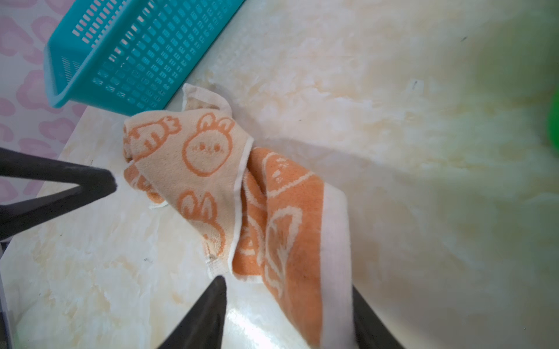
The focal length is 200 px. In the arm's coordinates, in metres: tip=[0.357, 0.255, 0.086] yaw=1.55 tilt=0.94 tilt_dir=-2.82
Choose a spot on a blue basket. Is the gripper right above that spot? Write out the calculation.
Blue basket: pixel (130, 60)
Going straight down, the gripper lands at: (313, 276)
Gap right in the image ≈ -0.190 m
Gap up in the image ≈ 0.226 m
Image right, in the arm's axes = (cos(yaw), sin(yaw)) = (cos(1.55), sin(1.55)) = (0.021, 1.000)
Image up, in the arm's axes = (-sin(yaw), cos(yaw)) = (-1.000, 0.021)
Move = gap right * image right + gap up * image up = -0.190 * (0.021, 1.000) + 0.226 * (-1.000, 0.021) = (-0.230, -0.185) m
Goal = tip + move = (0.357, 0.255) + (-0.230, -0.185) = (0.127, 0.070) m
Length of the move = sqrt((-0.230)^2 + (-0.185)^2) = 0.295 m
Lined up (within 0.02 m)? 0.295 >= 0.02, so no
